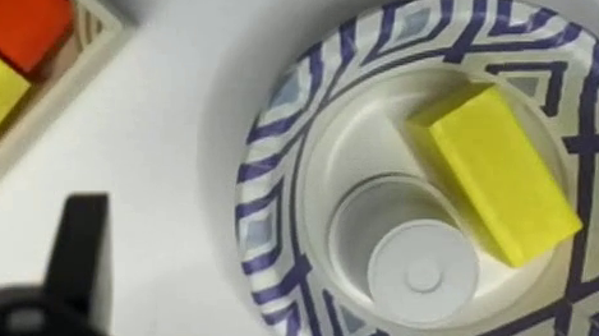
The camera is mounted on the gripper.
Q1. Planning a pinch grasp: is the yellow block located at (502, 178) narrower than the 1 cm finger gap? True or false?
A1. False.

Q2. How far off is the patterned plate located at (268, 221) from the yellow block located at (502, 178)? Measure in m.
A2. Around 0.081 m.

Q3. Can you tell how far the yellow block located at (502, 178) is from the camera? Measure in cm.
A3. Around 32.1 cm.

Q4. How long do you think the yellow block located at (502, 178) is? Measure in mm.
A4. Around 62 mm.

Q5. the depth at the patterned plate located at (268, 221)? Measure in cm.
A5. Around 32.0 cm.

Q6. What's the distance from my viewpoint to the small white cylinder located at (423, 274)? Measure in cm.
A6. Around 31.1 cm.

